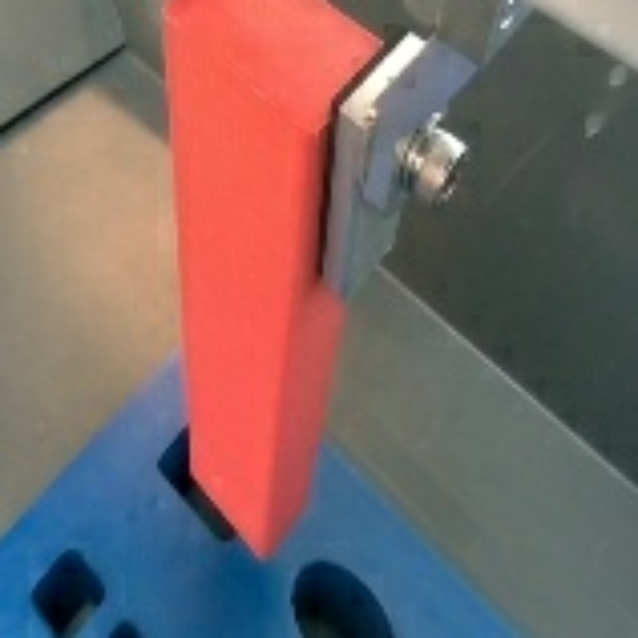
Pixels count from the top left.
Input: How far off is pixel x=349, y=510 from whoever took this picture, in m? Format: JSON
Output: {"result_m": 0.272}
Input: Distance, pixel x=490, y=220 to pixel x=482, y=615, in m? Format: JSON
Output: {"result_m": 0.168}
Input: How far away does pixel x=530, y=442 sit from the point where this was shot, in m? Format: JSON
Output: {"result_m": 0.365}
Input: Guess how far pixel x=490, y=220 is from the lens. Report lengths in m. Format: JSON
Output: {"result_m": 0.363}
Input: am i right that pixel x=482, y=615 is further from camera than pixel x=135, y=38
Format: JSON
Output: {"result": false}
Input: Of pixel x=66, y=377 and pixel x=115, y=167, is the latter farther from the camera? Format: JSON
Output: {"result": true}
